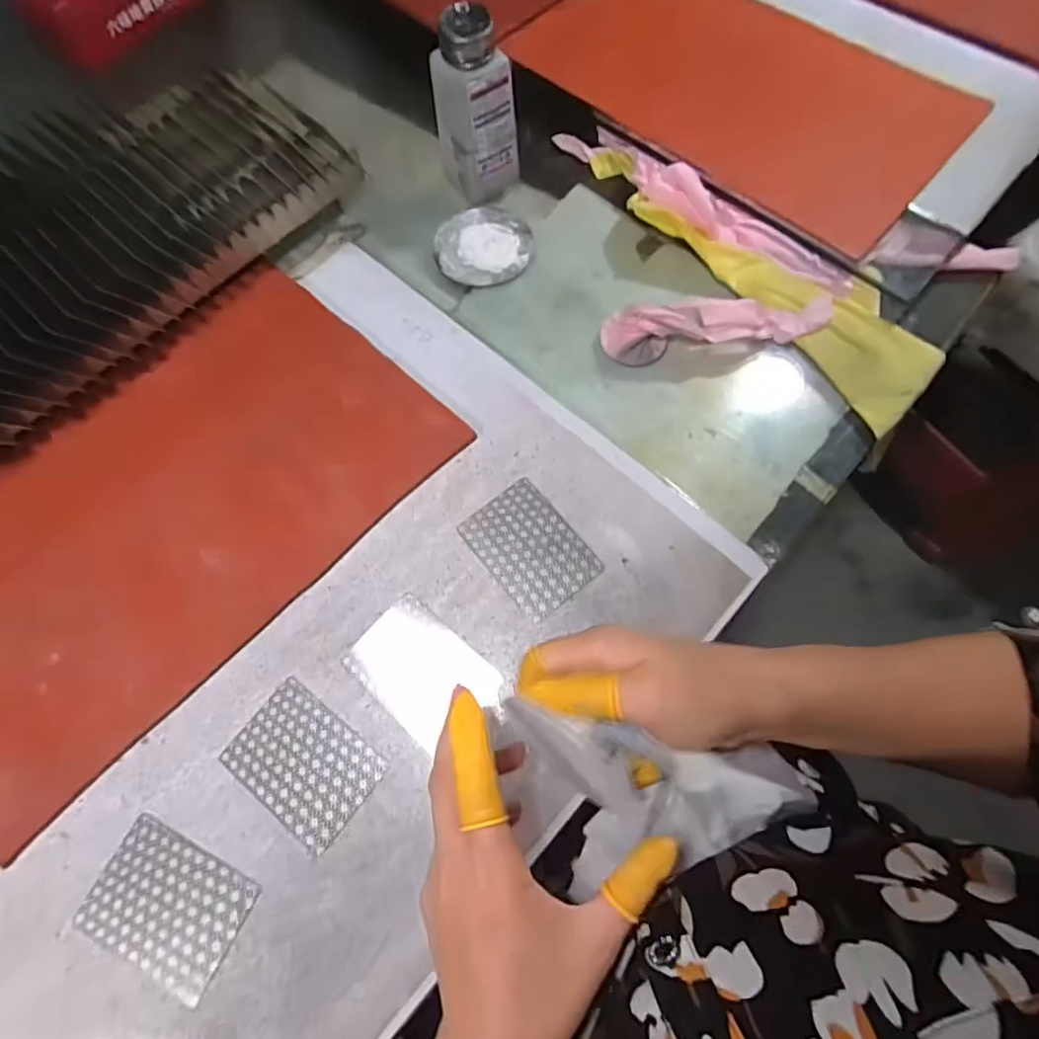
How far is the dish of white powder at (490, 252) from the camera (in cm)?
49.9
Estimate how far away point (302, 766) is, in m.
0.352
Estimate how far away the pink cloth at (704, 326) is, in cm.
44.6
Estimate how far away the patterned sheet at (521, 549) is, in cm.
39.8
